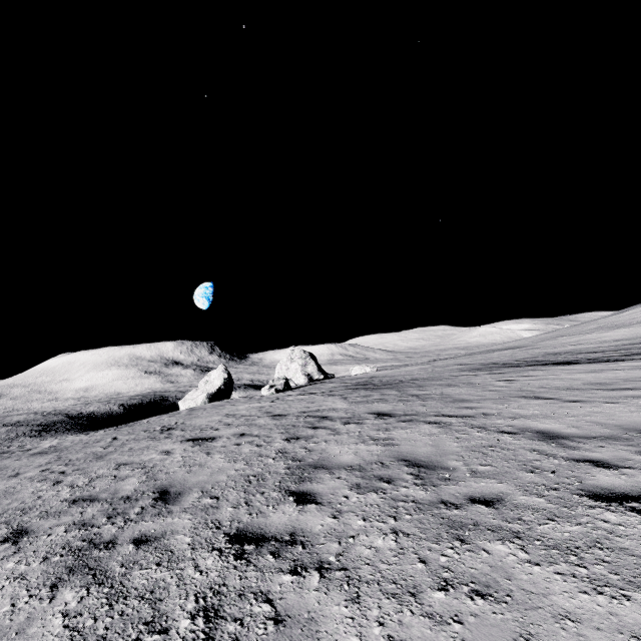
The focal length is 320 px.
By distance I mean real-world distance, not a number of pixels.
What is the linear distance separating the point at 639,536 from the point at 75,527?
21.9ft

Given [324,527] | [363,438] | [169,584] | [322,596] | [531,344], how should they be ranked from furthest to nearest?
[531,344], [363,438], [324,527], [169,584], [322,596]

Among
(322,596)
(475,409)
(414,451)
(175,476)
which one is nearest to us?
(322,596)

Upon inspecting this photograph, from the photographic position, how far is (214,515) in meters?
4.30

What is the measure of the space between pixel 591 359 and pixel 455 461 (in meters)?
14.9

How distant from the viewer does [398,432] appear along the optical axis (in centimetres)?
705

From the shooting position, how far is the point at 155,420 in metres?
17.6

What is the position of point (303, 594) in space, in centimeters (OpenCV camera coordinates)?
(-14, 234, 273)

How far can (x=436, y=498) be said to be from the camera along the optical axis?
4020mm

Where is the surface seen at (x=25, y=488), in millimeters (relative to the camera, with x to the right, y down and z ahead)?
(-6514, 3705, 7078)

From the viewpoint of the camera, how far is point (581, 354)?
18.2 metres

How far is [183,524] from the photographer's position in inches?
163

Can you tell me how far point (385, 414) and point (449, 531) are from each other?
5.82 metres

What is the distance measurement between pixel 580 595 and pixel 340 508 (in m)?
2.40

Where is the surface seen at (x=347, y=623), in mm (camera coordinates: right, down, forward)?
(199, 2273, 2404)

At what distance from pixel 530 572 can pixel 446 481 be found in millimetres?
1778

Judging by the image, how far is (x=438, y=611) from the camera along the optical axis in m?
2.41

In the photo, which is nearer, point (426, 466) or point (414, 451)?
point (426, 466)

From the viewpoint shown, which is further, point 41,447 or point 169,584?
point 41,447

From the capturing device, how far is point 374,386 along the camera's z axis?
17.1 metres

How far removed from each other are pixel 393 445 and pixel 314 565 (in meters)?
3.50

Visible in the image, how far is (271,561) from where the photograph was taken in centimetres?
320

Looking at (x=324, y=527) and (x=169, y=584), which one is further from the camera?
(x=324, y=527)
